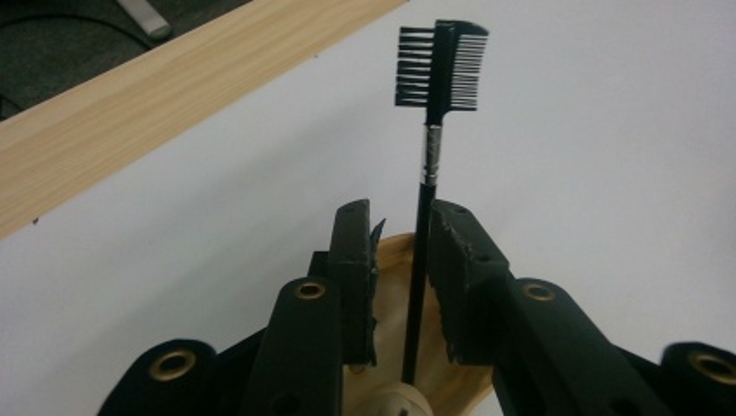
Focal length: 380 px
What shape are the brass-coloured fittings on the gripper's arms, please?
Round, like rings
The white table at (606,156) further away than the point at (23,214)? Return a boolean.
true
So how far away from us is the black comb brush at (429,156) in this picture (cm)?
10 cm
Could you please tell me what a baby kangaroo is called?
A baby kangaroo is called a joey.
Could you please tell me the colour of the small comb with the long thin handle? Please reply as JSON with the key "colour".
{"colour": "black"}
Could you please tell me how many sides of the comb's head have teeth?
Two sides of the comb's head have teeth.
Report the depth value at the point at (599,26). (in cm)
32 cm
